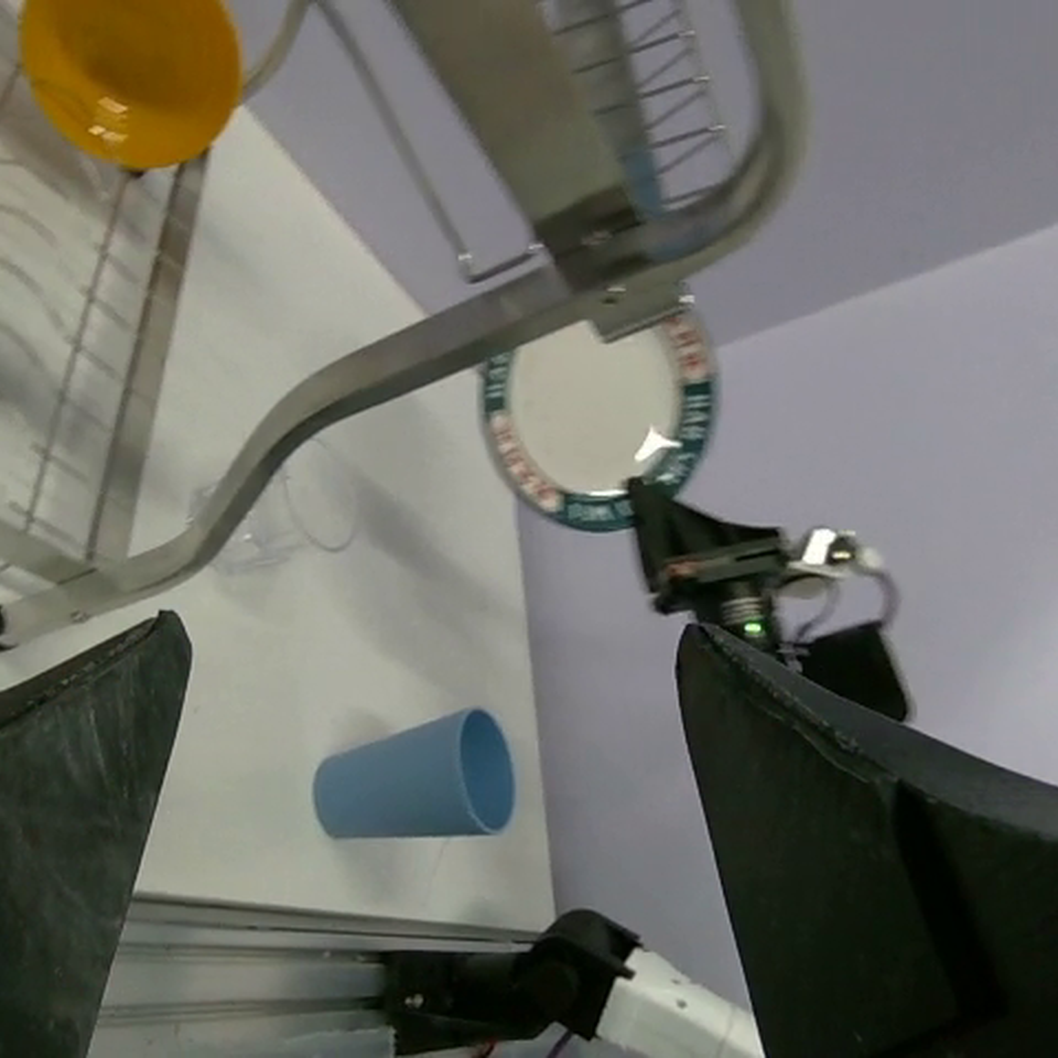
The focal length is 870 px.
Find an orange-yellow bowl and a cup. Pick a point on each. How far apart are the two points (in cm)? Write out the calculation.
Orange-yellow bowl: at (137, 78), depth ≈ 55.2 cm
Cup: at (435, 781), depth ≈ 57.0 cm
Difference across the image ≈ 49.6 cm
Depth difference = 57.0 - 55.2 = 1.8 cm
Distance = √(difference across the image² + depth difference²) = √(49.6² + 1.8²) = 49.6 cm
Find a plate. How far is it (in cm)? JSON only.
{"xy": [583, 413], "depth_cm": 66.5}
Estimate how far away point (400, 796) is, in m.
0.586
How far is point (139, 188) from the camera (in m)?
0.643
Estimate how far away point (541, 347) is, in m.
0.635
